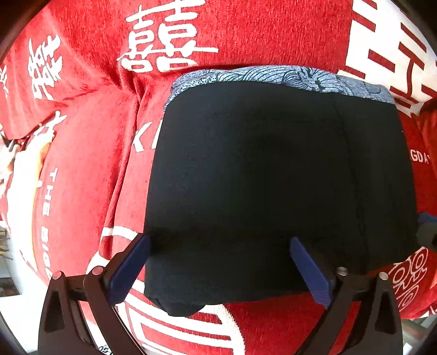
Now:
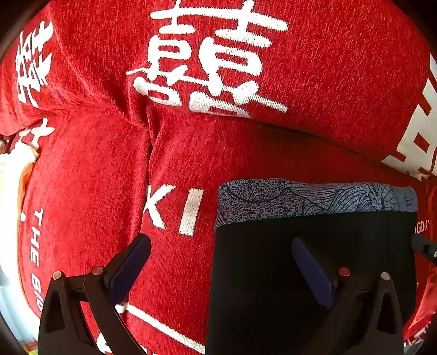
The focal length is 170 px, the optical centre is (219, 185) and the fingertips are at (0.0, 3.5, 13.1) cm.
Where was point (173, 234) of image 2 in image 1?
[147, 150]
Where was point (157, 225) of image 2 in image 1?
[139, 151]
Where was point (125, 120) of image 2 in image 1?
[120, 92]
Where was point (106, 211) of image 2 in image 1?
[105, 152]
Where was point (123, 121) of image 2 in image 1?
[118, 94]
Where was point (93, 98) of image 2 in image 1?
[95, 79]
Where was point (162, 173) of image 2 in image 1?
[145, 118]
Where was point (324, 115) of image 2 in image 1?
[248, 45]
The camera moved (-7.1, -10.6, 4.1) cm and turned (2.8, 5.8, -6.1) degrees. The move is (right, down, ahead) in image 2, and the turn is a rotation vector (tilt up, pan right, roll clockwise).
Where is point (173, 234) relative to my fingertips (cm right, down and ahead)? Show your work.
Same point in image 1: (147, 150)
Lens distortion: too large to triangulate
Depth: about 18.3 cm
Right of the camera: about -5.2 cm
Down from the camera: about 5.6 cm
From the fingertips = (right, down, depth) - fingertips = (-5.2, 5.6, 18.3) - (0.0, 3.5, 13.1) = (-5.2, 2.1, 5.2) cm
Would closing now pinch that exact spot? no
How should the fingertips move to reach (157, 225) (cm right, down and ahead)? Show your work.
Same point in image 1: (139, 151)
Lens distortion: too large to triangulate
Depth: about 18.7 cm
Right of the camera: about -7.2 cm
Down from the camera: about 4.8 cm
From the fingertips = (right, down, depth) - fingertips = (-7.2, 4.8, 18.7) - (0.0, 3.5, 13.1) = (-7.2, 1.3, 5.6) cm
Would closing now pinch that exact spot? no
